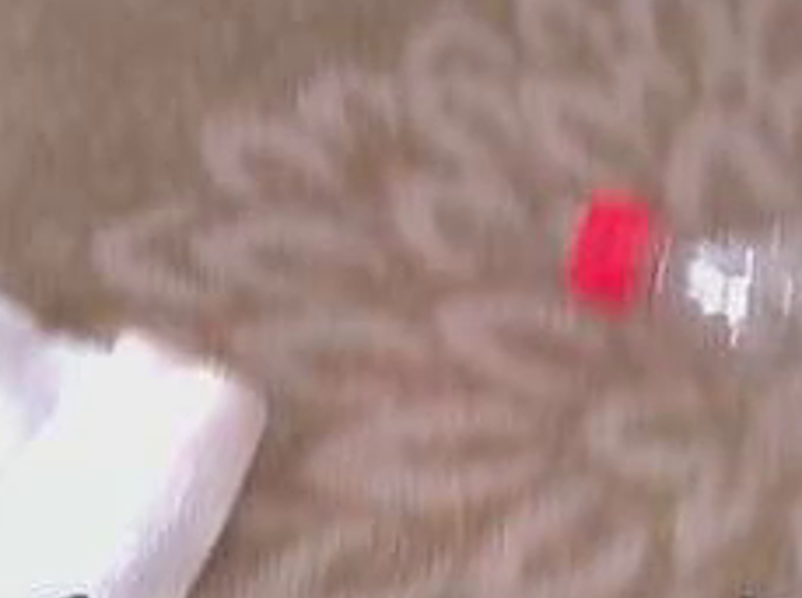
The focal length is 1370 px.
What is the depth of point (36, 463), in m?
0.384
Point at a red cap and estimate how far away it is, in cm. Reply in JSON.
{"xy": [621, 232], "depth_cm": 38.2}
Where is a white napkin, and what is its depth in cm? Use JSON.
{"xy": [43, 466], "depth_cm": 38.2}
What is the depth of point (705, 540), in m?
0.368
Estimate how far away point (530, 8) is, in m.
0.523
